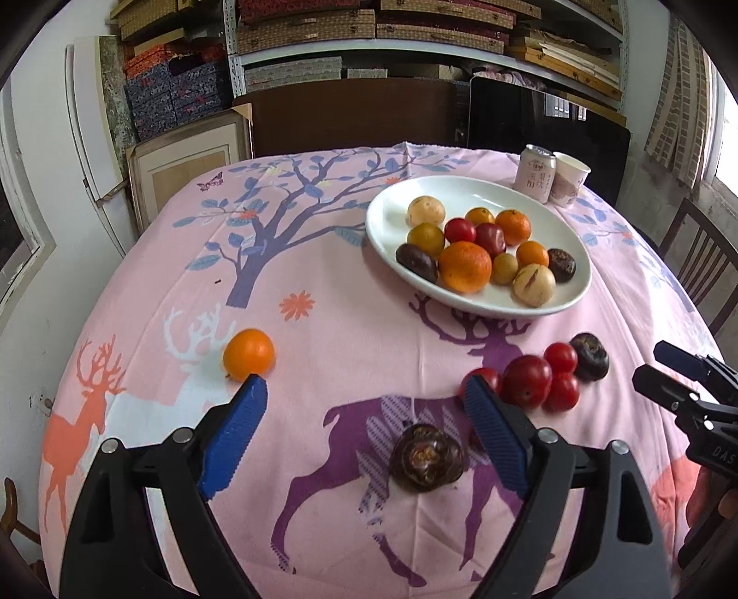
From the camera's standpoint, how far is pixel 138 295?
9.99 inches

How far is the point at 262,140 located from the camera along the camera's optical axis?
956 mm

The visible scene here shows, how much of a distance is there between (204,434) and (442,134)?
123.1 centimetres

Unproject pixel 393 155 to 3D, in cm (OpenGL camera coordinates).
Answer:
(5.4, 28.1, -48.4)

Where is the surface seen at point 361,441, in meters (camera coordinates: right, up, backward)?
(-0.002, -0.089, -0.169)

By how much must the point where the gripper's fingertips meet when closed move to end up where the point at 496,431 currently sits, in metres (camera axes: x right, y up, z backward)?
(0.044, -0.008, 0.049)

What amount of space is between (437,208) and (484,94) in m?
0.927

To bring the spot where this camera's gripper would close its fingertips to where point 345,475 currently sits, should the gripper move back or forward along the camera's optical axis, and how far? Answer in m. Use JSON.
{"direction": "forward", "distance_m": 0.023}

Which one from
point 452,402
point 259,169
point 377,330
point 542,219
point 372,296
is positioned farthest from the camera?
point 259,169

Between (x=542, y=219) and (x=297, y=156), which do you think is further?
(x=297, y=156)

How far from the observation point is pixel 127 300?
248mm

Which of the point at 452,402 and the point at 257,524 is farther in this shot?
the point at 452,402

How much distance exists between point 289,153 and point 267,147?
97 millimetres

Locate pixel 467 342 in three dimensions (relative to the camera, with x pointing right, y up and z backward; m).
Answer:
(0.082, -0.031, -0.217)

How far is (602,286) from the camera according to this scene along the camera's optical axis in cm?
25.7

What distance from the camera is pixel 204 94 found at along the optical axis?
0.836 m

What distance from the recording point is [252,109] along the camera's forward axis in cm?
87.2

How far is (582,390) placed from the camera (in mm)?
177

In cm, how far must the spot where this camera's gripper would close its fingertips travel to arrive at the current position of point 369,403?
6.6

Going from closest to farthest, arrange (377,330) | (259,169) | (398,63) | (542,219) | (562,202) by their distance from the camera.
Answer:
(377,330), (542,219), (562,202), (259,169), (398,63)

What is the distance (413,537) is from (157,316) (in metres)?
0.291

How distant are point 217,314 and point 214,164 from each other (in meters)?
1.018

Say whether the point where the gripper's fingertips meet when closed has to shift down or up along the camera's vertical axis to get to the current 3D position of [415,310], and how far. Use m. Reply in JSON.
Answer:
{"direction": "up", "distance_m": 0.029}

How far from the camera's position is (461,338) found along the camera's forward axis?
0.219m

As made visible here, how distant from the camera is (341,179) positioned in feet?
1.430

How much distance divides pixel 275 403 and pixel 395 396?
0.085m
